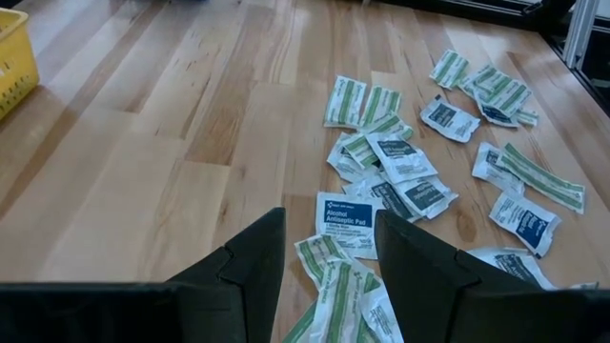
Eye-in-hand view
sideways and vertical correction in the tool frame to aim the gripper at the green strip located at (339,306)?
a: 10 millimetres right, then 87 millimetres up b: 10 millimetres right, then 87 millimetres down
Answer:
b: 10 millimetres right, then 87 millimetres down
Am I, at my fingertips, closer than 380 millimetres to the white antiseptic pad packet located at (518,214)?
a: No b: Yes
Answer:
b: Yes
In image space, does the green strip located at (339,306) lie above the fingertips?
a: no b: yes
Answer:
a: no
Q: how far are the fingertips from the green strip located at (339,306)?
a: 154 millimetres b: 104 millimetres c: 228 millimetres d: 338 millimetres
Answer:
b: 104 millimetres
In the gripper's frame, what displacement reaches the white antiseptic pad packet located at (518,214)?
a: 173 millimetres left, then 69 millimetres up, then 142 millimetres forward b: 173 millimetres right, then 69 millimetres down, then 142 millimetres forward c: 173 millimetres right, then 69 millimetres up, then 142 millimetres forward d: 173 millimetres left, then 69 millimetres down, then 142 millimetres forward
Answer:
b: 173 millimetres right, then 69 millimetres down, then 142 millimetres forward
